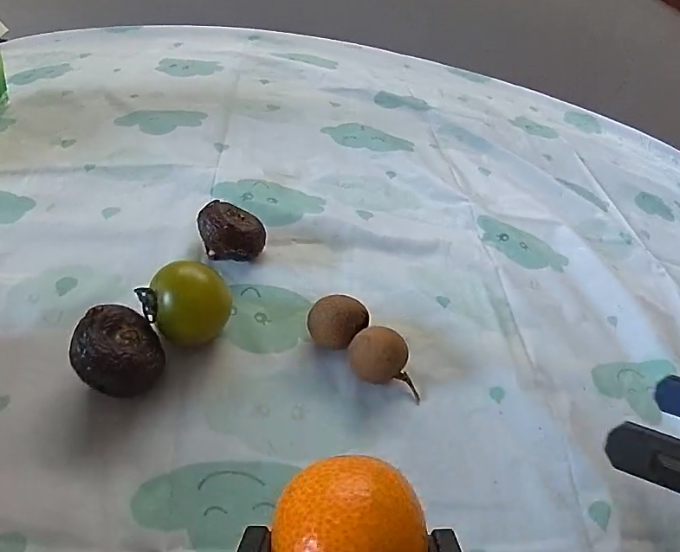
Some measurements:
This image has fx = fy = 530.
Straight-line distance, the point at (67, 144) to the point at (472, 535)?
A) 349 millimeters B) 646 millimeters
A)
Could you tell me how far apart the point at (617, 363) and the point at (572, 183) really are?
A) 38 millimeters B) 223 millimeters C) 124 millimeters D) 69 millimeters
B)
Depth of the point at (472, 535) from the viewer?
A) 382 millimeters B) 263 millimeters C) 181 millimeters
C)
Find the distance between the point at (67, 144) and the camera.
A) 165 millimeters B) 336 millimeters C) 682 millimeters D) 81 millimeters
B)
